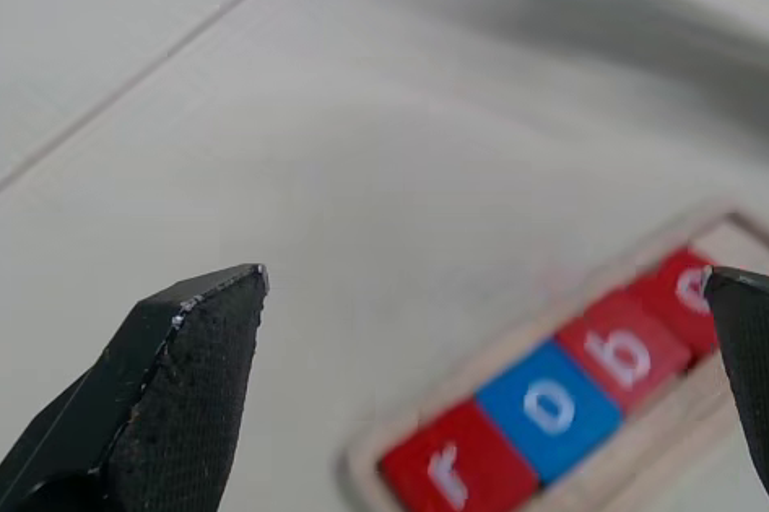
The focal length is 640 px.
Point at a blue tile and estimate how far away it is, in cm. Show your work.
Pixel: (555, 416)
Edge pixels: (514, 366), (588, 454)
Apparent size = √((588 − 514)² + (454 − 366)²) = 115 px
Physical size ≈ 3.1 cm
Depth = focal length × physical size ÷ apparent size = 640 × 3.1 ÷ 115 = 17.3 cm
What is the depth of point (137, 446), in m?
0.06
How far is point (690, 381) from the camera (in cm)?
18.6
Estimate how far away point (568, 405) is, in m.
0.17
